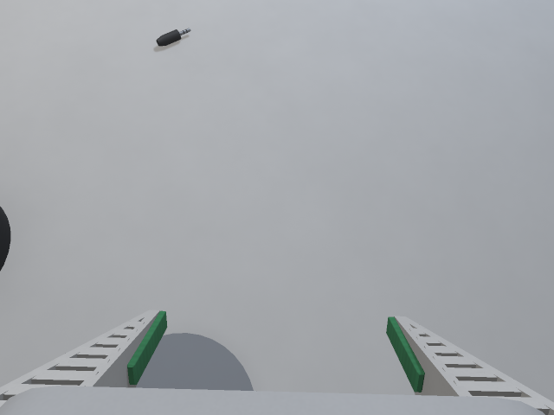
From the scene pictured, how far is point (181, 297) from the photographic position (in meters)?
0.239

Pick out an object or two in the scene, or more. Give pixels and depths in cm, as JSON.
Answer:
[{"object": "plug", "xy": [170, 37], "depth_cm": 33.9}]

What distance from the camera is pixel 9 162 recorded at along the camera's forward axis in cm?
27.1

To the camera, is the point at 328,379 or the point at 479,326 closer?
the point at 328,379

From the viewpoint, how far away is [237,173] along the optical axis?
0.943ft

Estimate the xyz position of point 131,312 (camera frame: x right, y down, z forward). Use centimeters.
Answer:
(-10.0, 7.2, 23.1)

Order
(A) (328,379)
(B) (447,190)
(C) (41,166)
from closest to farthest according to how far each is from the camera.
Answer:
(A) (328,379), (C) (41,166), (B) (447,190)

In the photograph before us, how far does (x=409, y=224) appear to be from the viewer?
0.282 meters

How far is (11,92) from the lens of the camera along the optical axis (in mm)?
301

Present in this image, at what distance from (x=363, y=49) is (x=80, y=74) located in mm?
289

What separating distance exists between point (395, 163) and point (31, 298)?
304 millimetres

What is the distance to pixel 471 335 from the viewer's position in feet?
0.812

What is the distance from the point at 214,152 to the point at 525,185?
287 millimetres

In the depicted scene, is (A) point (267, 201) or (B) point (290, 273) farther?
(A) point (267, 201)

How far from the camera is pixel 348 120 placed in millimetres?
325

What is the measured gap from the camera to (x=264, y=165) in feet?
0.963

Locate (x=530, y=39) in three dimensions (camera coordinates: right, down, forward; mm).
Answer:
(307, -204, 408)

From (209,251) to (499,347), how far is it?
22.4 centimetres
